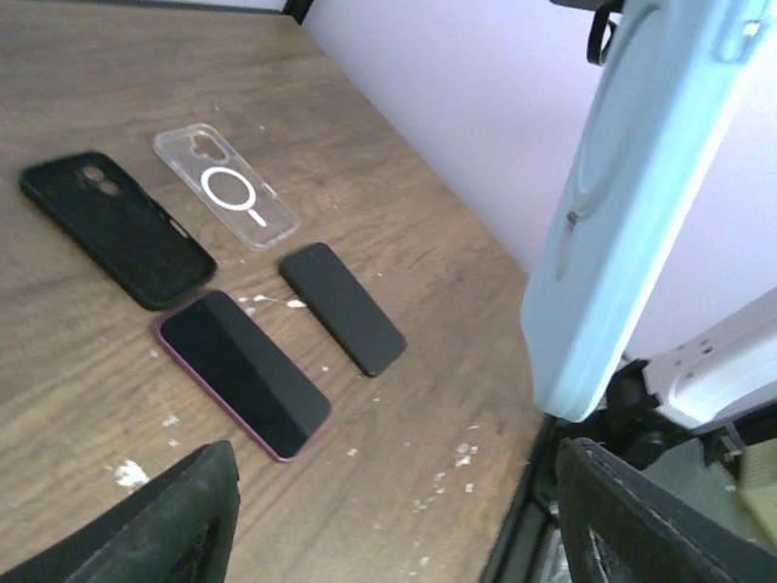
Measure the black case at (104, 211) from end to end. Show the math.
Physical size ≈ 15.5 cm
Endpoints: (52, 161), (189, 293)
Size in pixels = sqrt((189 - 52)^2 + (293 - 161)^2) = 190 px
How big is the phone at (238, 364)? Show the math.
Physical size ≈ 14.6 cm
Endpoints: (182, 307), (310, 439)
Size in pixels = sqrt((310 - 182)^2 + (439 - 307)^2) = 184 px
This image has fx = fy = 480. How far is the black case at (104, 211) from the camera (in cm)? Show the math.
Distance from the camera = focal length * physical size / size in pixels = 480 * 15.5 / 190 = 39.2 cm
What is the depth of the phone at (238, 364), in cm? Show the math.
Distance from the camera = focal length * physical size / size in pixels = 480 * 14.6 / 184 = 38.1 cm
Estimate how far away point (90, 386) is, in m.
0.317
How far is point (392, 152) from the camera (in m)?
0.731
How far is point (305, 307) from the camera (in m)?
0.463
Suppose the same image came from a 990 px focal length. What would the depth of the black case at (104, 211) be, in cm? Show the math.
Distance from the camera = focal length * physical size / size in pixels = 990 * 15.5 / 190 = 80.8 cm
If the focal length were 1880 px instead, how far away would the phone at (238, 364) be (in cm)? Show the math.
Distance from the camera = focal length * physical size / size in pixels = 1880 * 14.6 / 184 = 149.2 cm
